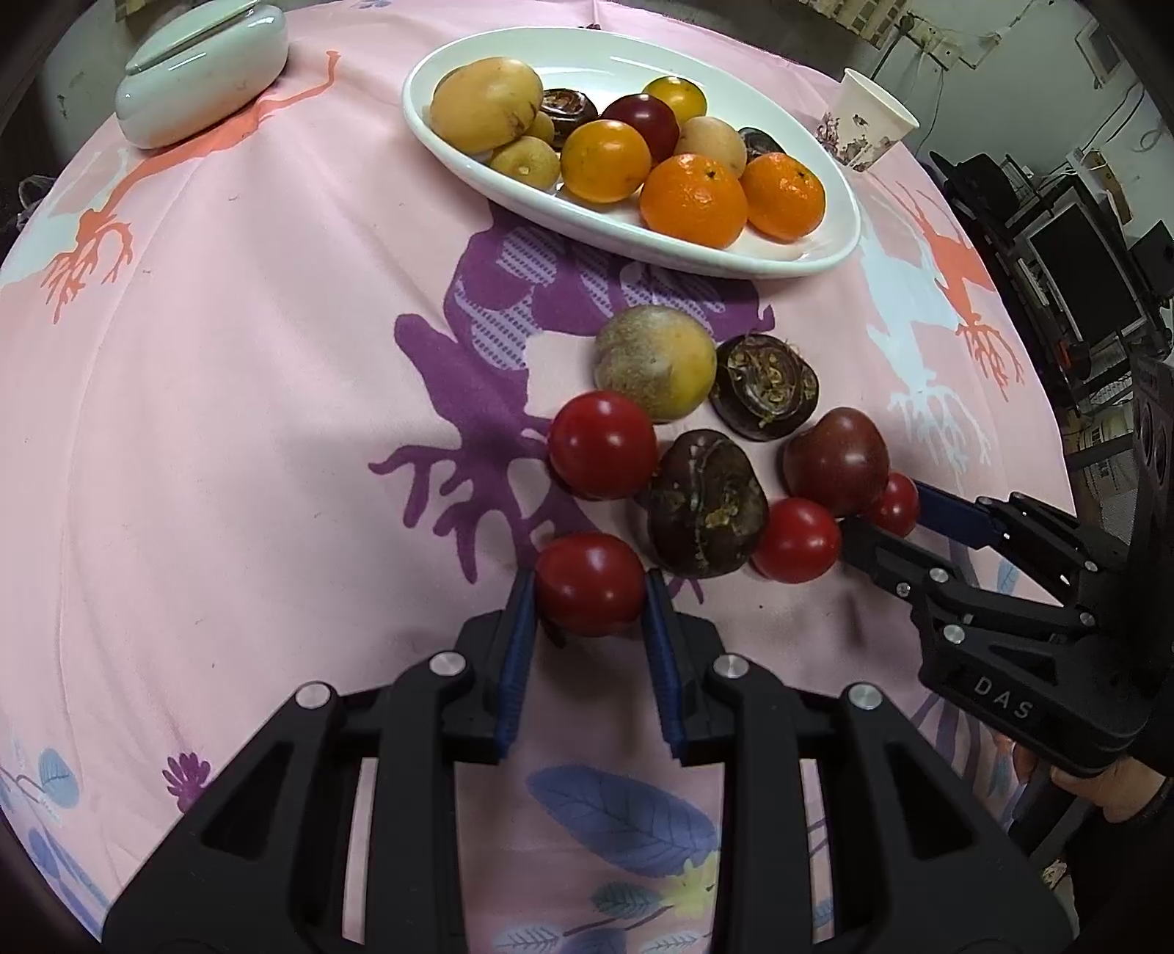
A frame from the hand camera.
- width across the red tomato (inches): 1.1
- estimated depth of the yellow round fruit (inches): 5.1
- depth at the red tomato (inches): 4.2
